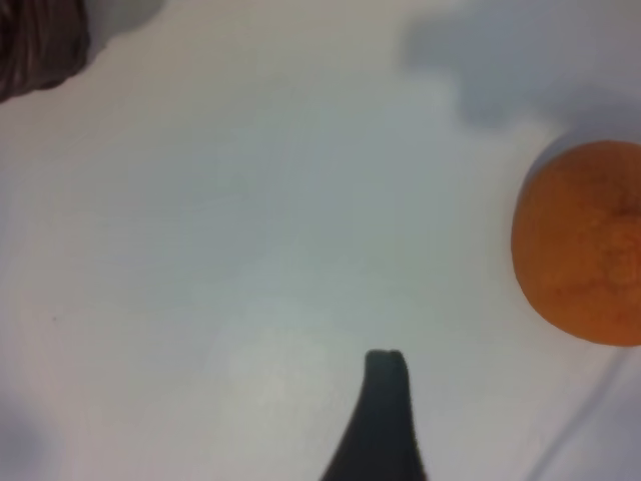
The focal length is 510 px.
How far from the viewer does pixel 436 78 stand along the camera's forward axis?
23.1 cm

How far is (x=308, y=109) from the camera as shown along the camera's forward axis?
0.24 m

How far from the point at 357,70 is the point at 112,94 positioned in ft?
0.39

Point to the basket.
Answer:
[40,45]

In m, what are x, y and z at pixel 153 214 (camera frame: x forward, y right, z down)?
(0.249, -0.082, -0.007)

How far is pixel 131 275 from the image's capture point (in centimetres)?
25.2

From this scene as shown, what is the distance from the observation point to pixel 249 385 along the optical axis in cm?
25.1

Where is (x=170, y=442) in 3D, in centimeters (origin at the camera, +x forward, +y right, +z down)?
(25.7, -7.6, 10.6)

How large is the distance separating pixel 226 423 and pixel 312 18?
0.20 m

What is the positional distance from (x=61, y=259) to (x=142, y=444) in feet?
0.33

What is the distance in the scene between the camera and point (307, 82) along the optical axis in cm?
24.0

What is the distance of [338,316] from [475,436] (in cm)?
8.7

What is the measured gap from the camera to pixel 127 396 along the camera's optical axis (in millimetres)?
255

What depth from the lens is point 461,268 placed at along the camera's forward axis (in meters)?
0.24

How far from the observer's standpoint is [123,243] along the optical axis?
0.831ft
